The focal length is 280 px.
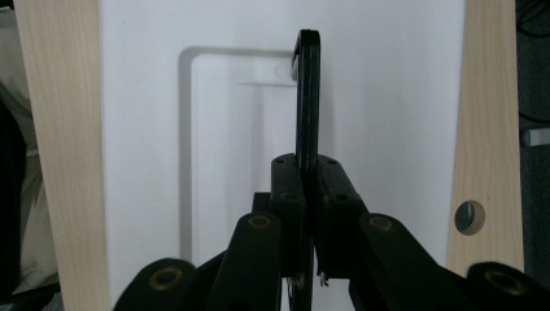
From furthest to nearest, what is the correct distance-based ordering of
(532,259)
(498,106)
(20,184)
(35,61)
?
(532,259) → (498,106) → (20,184) → (35,61)

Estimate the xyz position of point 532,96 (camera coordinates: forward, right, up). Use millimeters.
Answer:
(1152, 1065, 247)

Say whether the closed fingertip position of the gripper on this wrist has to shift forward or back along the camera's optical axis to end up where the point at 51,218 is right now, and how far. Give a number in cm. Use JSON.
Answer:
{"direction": "forward", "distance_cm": 19.0}

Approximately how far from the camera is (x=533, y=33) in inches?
44.06

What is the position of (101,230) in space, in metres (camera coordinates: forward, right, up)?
(0.312, -0.192, -0.082)

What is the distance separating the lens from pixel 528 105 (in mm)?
1152

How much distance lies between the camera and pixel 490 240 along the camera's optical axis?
40.2 centimetres

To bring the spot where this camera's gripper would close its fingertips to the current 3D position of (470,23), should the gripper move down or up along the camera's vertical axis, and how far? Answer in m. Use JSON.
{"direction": "up", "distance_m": 0.185}

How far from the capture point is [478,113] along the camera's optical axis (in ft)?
1.255

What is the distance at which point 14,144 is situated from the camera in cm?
35.2

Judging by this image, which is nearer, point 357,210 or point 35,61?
point 357,210

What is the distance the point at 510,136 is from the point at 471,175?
0.081 meters

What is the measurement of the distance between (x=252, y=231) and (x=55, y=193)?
0.330 metres

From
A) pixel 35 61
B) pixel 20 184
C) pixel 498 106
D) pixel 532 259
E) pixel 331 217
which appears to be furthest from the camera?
pixel 532 259

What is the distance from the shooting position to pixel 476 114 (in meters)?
0.382

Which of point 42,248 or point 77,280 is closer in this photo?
point 77,280

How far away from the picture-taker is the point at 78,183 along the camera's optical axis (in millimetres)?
305

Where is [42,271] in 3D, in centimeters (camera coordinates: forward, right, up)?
(38.1, -31.6, -15.7)

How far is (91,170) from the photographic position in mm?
306

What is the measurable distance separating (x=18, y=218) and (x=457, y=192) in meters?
0.584

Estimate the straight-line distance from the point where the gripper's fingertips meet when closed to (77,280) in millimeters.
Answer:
329

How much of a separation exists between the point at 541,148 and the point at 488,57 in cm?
114.2

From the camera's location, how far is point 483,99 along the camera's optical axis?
0.382 meters

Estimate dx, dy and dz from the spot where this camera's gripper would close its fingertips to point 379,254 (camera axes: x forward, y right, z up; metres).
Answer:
(-0.053, 0.013, -0.013)

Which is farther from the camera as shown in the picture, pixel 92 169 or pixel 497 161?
pixel 497 161

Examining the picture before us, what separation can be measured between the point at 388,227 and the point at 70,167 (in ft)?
1.119

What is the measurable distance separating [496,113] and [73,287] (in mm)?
575
